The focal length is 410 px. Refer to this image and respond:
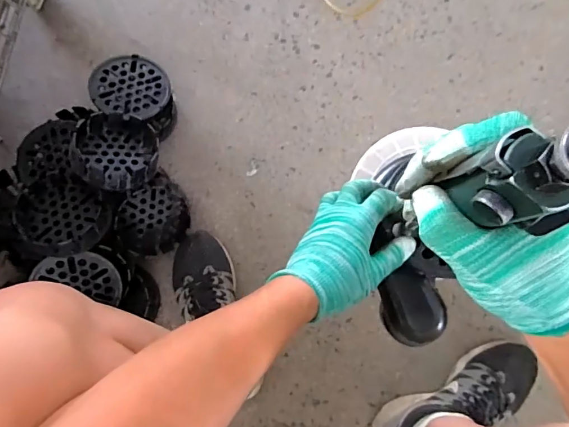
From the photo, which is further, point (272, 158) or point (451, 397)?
point (272, 158)

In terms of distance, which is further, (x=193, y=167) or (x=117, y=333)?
(x=193, y=167)

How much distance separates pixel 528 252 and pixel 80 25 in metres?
0.844

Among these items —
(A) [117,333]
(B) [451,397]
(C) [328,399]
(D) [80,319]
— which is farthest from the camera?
(C) [328,399]

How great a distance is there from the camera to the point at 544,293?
0.238 m

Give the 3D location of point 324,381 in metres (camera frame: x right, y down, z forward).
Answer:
(0.069, 0.292, 0.714)

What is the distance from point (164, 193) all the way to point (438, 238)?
542mm

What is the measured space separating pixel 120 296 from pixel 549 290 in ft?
1.967

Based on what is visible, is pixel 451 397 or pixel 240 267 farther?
pixel 240 267

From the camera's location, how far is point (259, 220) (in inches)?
29.34

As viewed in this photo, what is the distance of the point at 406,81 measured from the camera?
75.7cm

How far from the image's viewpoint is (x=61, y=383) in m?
0.251

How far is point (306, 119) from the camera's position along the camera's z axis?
2.498 ft

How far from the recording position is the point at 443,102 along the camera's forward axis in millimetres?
768

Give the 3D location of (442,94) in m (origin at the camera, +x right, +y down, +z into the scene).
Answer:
(0.291, -0.220, 0.769)

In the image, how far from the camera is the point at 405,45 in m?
0.763

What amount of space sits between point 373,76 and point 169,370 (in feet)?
2.192

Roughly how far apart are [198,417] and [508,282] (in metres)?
0.197

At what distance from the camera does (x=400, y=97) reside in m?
0.756

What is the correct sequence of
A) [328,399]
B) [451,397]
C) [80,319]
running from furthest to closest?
1. [328,399]
2. [451,397]
3. [80,319]

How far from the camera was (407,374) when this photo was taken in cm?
71.5

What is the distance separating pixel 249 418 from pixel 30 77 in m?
0.724

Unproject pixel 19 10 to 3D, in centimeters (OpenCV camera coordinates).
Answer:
(-40.2, -30.7, 60.5)
